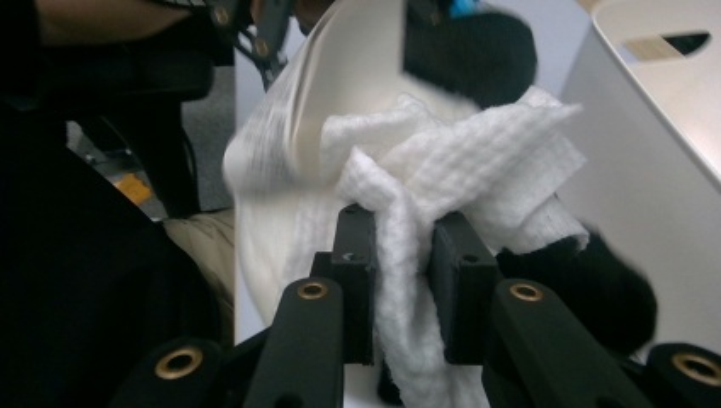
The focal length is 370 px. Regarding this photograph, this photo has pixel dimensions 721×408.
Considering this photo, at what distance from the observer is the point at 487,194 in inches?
3.98

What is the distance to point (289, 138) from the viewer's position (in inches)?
4.86

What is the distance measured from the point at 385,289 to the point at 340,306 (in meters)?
0.02

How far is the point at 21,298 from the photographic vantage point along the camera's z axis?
27.7 centimetres

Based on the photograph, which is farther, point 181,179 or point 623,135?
point 181,179

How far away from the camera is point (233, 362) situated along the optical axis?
0.06m

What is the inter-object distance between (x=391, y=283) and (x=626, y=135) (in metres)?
0.23

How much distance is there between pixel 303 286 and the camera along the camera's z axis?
2.79 inches

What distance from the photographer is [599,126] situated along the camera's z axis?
0.867ft

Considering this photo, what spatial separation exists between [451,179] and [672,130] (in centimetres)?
18.4

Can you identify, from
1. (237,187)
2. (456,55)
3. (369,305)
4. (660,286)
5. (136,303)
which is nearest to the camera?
(369,305)

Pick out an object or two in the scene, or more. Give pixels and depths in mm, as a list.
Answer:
- white waffle-textured cloth (442, 170): 94 mm

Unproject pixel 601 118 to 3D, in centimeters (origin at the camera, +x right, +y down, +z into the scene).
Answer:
(17.1, -6.1, 26.1)

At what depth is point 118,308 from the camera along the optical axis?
0.33 metres

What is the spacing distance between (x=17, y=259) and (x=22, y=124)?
0.400 ft

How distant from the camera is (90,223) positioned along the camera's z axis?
0.34 m

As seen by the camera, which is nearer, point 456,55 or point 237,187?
point 237,187

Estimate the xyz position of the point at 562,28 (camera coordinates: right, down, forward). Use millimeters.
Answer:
(281, -245, 510)
